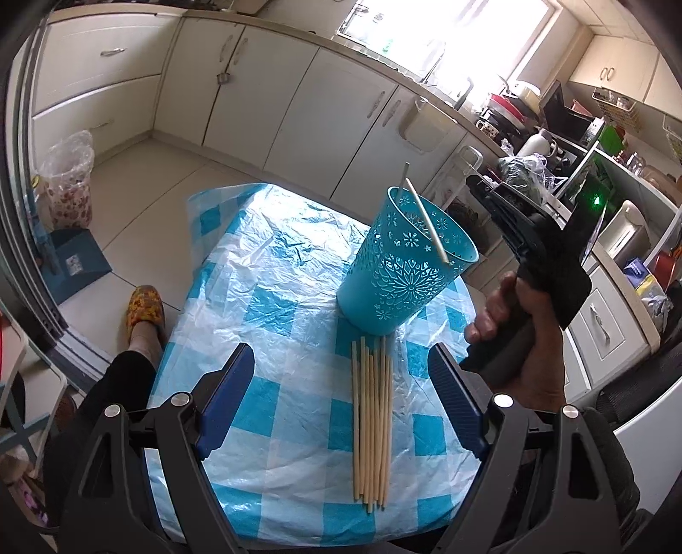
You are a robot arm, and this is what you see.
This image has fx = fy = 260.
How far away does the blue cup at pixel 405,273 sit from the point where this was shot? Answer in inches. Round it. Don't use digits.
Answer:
Eleven inches
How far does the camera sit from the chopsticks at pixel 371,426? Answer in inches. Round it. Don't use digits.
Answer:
Ten inches
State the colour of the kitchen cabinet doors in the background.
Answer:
The kitchen cabinet doors are white or off-white.
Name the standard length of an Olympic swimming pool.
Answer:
50 metres
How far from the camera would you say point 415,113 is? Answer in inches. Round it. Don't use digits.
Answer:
Thirty-five inches
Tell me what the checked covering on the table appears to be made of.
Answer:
It appears to be made of thin, shiny plastic.
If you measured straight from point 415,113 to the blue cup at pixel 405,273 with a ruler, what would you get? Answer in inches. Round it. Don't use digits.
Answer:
Thirty-seven inches
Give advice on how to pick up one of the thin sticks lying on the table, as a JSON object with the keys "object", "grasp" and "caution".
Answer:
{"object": "thin stick", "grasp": "Close the jaws gently across the stick near its middle, after separating it from its neighbours.", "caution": "Avoid pinching the thin table covering or grabbing several sticks at once."}
